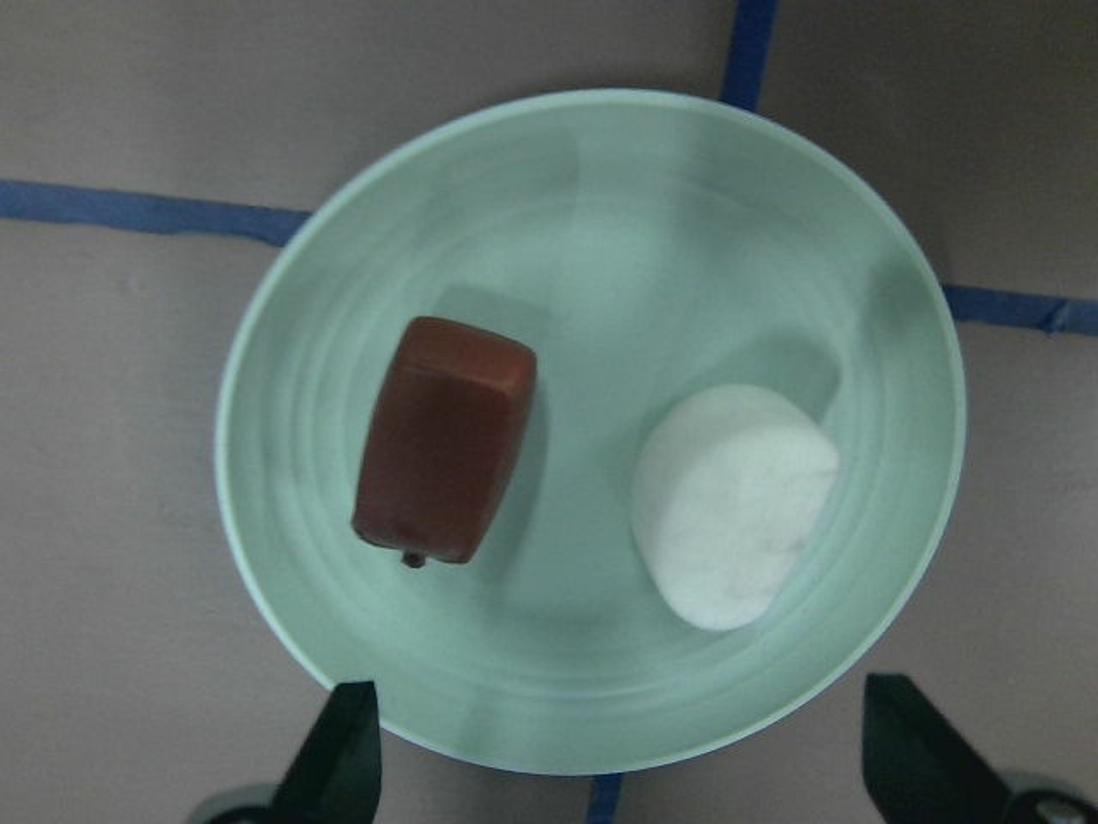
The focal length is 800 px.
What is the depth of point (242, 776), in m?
0.275
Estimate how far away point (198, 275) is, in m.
0.214
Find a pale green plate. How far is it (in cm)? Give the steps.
Location: (673, 248)
Endpoints: (218, 432), (963, 432)
Apparent span = 963 - 218 = 745 px
True span ≈ 19.3 cm
Distance = focal length × true span / apparent span = 800 × 19.3 / 745 = 20.7 cm
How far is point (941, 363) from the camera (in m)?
0.206
